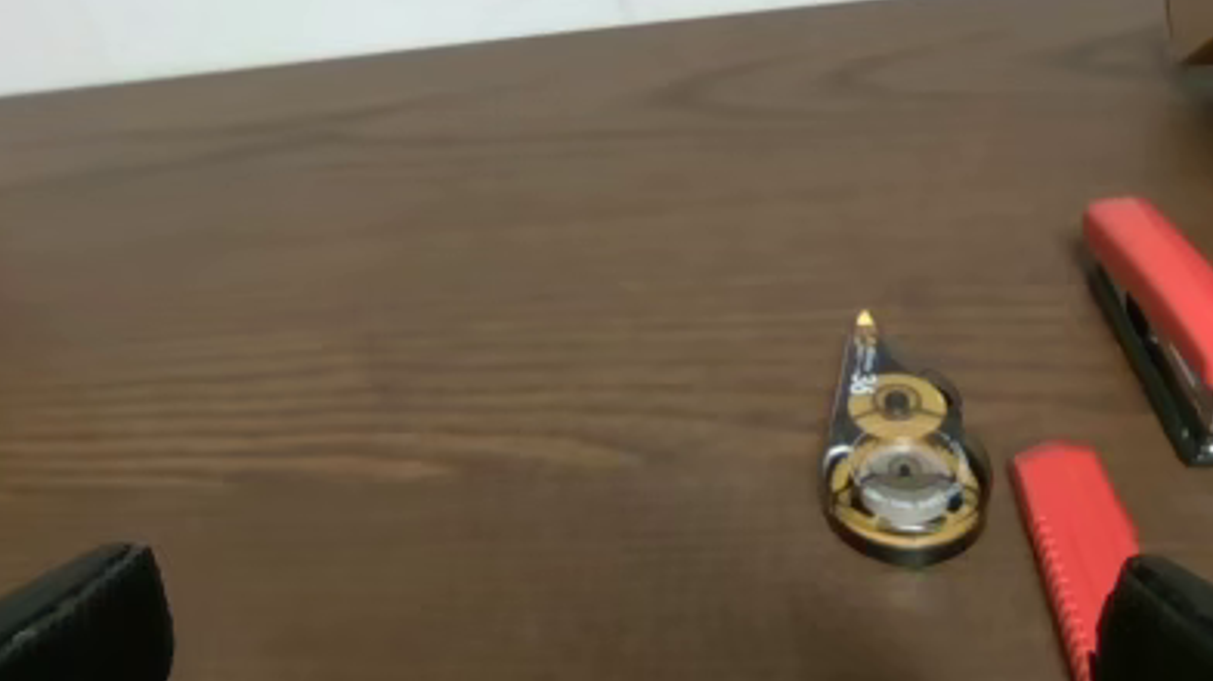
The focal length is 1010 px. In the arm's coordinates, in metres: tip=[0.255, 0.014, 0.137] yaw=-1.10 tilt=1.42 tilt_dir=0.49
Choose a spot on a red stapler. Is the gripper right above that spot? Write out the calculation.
Red stapler: at (1208, 360)
Going straight down, the gripper lands: below the image
Error right in the image ≈ 0.141 m
Error up in the image ≈ 0.143 m
Image right, in the arm's axes = (cos(yaw), sin(yaw)) = (cos(-1.10), sin(-1.10)) = (0.454, -0.891)
Image up, in the arm's axes = (-sin(yaw), cos(yaw)) = (0.891, 0.454)
Move = error right * image right + error up * image up = 0.141 * (0.454, -0.891) + 0.143 * (0.891, 0.454) = (0.191, -0.061) m
New position = tip + move = (0.255, 0.014) + (0.191, -0.061) = (0.446, -0.047) m
Distance to move = sqrt(0.191^2 + (-0.061)^2) = 0.201 m
Lined up (within 0.02 m)? 0.201 >= 0.02, so no
